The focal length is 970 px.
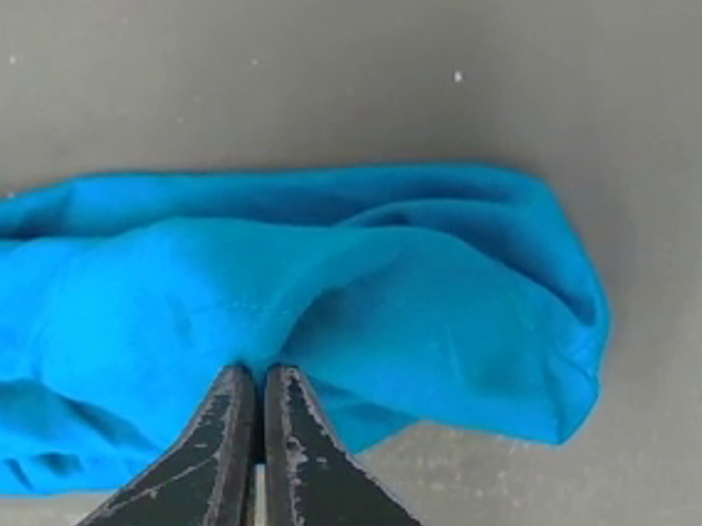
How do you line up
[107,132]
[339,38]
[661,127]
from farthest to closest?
[107,132]
[339,38]
[661,127]

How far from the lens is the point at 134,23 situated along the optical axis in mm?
327

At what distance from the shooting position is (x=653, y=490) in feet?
0.949

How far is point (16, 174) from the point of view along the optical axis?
0.345m

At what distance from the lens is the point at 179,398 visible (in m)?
0.254

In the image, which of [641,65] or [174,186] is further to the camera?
[174,186]

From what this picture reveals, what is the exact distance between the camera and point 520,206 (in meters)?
0.268

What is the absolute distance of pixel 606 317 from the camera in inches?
10.28

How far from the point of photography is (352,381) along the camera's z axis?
0.758 ft

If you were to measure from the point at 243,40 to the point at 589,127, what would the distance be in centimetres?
11.3

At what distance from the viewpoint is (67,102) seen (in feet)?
1.106

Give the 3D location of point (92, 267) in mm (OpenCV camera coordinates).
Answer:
(-76, 1, 279)

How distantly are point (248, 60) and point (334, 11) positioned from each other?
0.108 feet

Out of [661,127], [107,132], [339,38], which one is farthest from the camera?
[107,132]

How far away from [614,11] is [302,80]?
9.6 cm

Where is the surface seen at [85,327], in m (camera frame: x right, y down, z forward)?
(-0.076, 0.018, 0.274)

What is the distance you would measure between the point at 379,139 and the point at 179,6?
83 mm

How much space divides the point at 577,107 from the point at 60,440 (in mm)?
187

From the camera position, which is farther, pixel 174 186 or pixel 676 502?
pixel 174 186

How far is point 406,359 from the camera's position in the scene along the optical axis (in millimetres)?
231

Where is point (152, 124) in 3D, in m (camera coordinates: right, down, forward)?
(-0.068, -0.047, 0.328)

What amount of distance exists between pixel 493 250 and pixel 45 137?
0.566 feet
